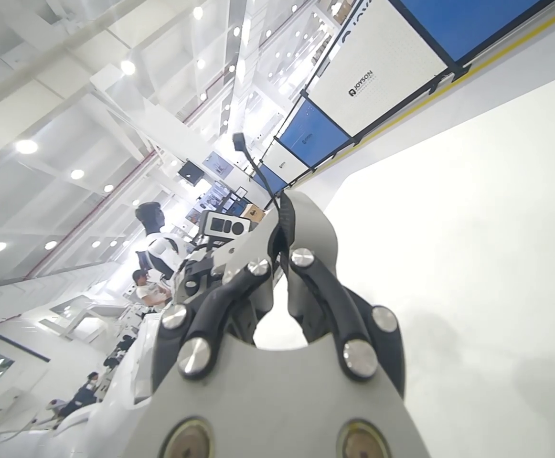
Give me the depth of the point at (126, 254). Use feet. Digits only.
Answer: 20.4
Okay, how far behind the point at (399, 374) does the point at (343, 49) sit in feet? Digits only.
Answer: 6.9
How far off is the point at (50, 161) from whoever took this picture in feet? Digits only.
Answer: 12.9
